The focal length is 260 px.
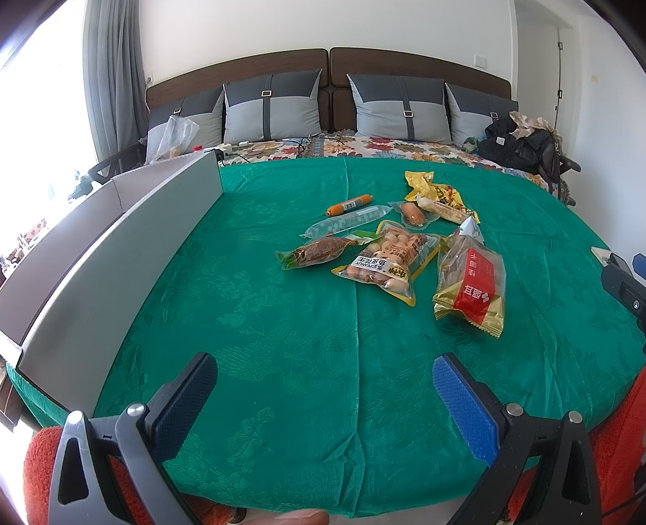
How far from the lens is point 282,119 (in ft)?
4.013

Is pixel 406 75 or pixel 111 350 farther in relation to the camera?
pixel 406 75

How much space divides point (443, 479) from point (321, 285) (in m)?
0.221

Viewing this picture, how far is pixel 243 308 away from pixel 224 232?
0.174m

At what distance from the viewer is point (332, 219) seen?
1.155ft

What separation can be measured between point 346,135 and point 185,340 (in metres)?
1.350

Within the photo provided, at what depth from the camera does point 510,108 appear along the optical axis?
112.5 cm

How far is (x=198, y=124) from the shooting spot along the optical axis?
3.971 ft

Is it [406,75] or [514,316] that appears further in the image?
[406,75]

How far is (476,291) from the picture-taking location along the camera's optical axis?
0.192 meters

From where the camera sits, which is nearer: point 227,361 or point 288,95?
point 227,361

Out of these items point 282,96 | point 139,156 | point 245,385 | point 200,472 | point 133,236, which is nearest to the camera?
point 200,472

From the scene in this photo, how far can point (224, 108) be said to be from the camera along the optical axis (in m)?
1.272

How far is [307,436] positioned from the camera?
5.94 inches

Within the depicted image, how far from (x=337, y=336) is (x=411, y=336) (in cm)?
6.8

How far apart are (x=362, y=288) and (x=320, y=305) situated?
0.048 m

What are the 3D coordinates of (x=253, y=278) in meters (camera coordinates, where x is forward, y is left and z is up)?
(0.289, 0.081, -0.018)

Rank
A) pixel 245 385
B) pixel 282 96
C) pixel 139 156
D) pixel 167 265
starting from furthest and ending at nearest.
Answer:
pixel 139 156 → pixel 282 96 → pixel 167 265 → pixel 245 385

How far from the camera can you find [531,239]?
34.0cm

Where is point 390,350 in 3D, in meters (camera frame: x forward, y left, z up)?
(0.207, -0.059, -0.076)

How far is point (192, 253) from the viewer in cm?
33.6

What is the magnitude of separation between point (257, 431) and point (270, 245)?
0.785ft

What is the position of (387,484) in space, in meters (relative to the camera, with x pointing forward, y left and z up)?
(0.117, -0.044, -0.147)
